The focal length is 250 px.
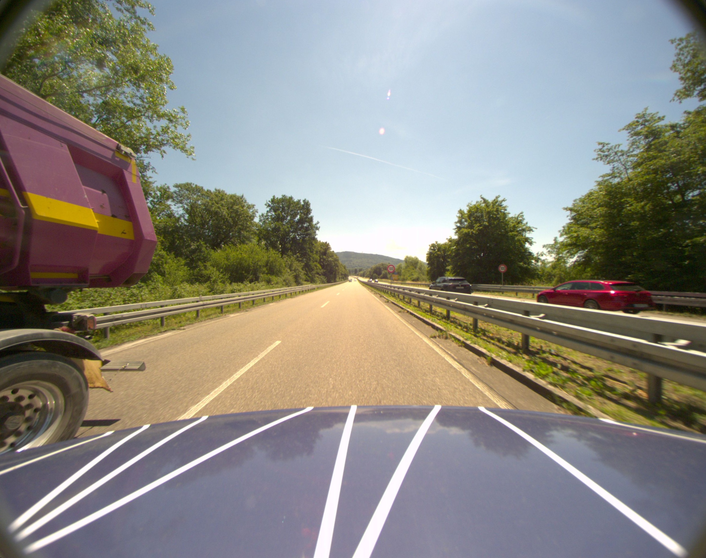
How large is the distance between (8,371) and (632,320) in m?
14.2

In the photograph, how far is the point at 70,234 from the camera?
2248 millimetres

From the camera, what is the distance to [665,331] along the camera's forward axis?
8.01m

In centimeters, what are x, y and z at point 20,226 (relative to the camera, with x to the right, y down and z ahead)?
(-265, -44, 197)

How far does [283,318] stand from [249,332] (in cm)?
288

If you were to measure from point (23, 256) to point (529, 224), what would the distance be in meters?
43.1

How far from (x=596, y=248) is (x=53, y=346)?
68.6 feet

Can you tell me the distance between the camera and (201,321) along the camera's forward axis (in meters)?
10.6

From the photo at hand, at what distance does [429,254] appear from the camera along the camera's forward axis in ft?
165

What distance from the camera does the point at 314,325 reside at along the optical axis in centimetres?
897

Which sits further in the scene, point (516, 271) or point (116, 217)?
point (516, 271)

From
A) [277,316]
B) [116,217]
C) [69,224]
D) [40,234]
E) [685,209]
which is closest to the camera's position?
[40,234]

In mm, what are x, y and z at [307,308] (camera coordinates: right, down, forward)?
(-2791, 1594, 14753)

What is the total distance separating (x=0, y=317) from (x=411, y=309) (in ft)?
40.2

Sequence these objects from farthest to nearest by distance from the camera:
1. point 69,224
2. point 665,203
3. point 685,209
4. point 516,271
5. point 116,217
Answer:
1. point 516,271
2. point 665,203
3. point 685,209
4. point 116,217
5. point 69,224

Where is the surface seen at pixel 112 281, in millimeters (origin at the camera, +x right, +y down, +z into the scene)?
(-3035, -7, 3107)

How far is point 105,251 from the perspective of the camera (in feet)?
8.52

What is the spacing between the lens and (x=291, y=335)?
7496 millimetres

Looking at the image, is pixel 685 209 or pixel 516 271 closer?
pixel 685 209

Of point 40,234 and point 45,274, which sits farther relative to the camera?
point 45,274

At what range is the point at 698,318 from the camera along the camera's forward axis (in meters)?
7.34

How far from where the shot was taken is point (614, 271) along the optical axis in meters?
14.2

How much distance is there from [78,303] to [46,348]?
35.1ft
